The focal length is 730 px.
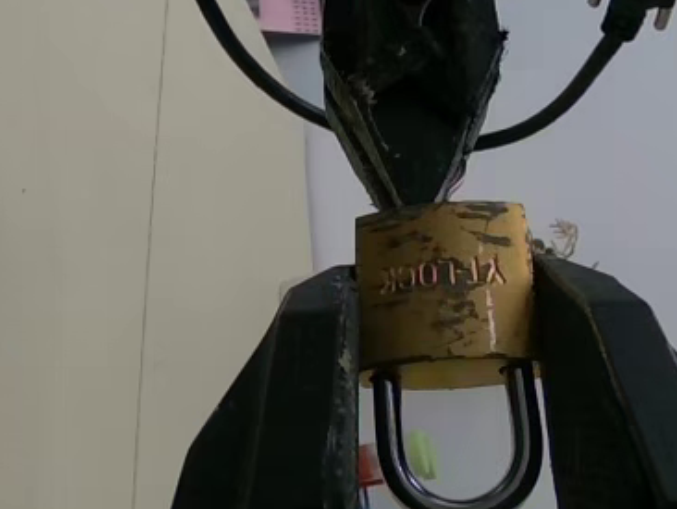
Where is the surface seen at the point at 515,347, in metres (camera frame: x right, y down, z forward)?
(0.022, 0.011, 0.090)

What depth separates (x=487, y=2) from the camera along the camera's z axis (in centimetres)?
12.0

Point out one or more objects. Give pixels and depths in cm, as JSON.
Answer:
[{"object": "brass padlock", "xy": [444, 291], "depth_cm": 9.3}]

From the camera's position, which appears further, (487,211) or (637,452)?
(487,211)

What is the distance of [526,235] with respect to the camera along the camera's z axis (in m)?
0.101

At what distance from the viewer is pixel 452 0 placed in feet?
0.383

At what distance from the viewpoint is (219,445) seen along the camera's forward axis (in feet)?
0.223

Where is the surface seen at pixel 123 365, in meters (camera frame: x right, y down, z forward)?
(-0.112, 0.057, 0.385)

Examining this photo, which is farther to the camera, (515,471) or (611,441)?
(515,471)

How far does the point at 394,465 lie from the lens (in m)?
0.096

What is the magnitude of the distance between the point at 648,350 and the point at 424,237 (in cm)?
3.4

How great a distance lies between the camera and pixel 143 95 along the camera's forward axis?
481 mm

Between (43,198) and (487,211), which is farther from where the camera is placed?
(43,198)

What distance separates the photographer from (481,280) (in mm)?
93

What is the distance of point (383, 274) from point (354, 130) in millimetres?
31

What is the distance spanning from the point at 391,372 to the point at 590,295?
0.027 meters

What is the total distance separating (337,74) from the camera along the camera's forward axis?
0.117 m

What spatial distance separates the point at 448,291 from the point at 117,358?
31.8cm
